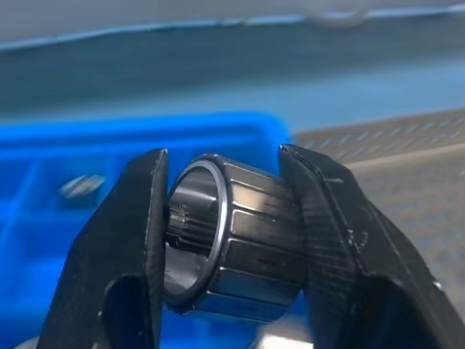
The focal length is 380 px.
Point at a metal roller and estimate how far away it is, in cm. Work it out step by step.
Location: (234, 258)
Edges: (232, 317), (241, 164)
Apparent size = √((241 − 232)² + (317 − 164)²) = 153 px
Physical size ≈ 3.2 cm
Distance from the camera = focal length × physical size / apparent size = 380 × 3.2 / 153 = 7.9 cm
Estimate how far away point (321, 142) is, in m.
0.285
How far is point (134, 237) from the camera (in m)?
0.063
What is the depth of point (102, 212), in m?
0.069
